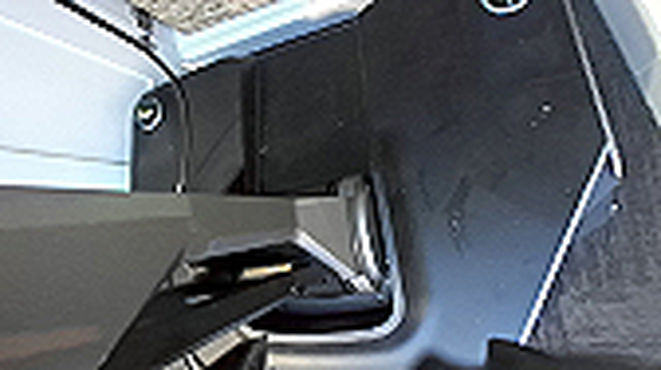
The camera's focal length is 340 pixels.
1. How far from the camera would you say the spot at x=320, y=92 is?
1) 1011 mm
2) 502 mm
2
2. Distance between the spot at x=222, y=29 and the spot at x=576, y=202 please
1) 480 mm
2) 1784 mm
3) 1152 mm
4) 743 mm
4
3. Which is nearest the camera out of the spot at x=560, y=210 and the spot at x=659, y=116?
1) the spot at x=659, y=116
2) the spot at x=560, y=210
2
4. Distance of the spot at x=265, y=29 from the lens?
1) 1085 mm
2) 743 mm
2
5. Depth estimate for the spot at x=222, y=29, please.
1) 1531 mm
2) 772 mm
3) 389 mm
2
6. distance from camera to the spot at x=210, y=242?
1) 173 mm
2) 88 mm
1
